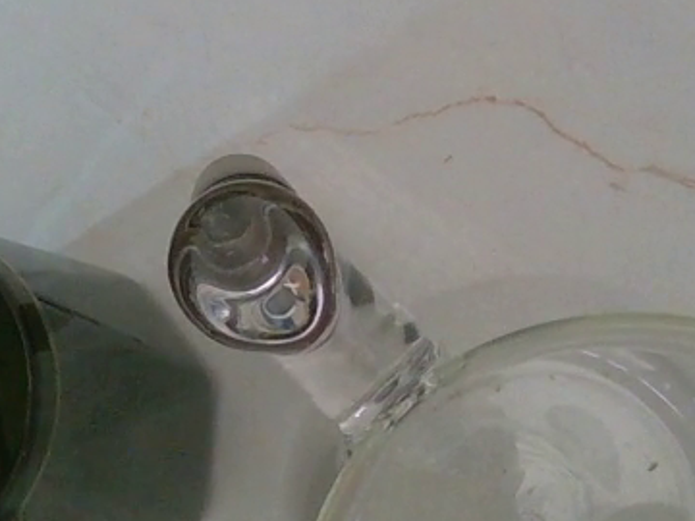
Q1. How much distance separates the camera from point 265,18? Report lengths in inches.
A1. 8.7 in.

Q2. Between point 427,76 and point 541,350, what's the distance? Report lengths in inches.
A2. 3.1 in.

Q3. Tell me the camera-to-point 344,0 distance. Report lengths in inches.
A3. 8.6 in.

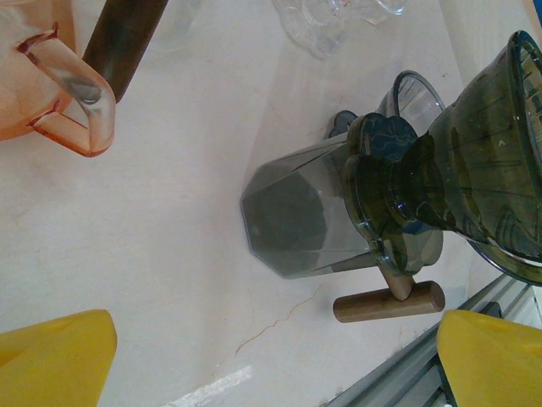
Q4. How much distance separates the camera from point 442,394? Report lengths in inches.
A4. 13.9 in.

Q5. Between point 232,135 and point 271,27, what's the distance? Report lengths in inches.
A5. 5.1 in.

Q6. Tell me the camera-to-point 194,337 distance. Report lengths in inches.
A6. 7.8 in.

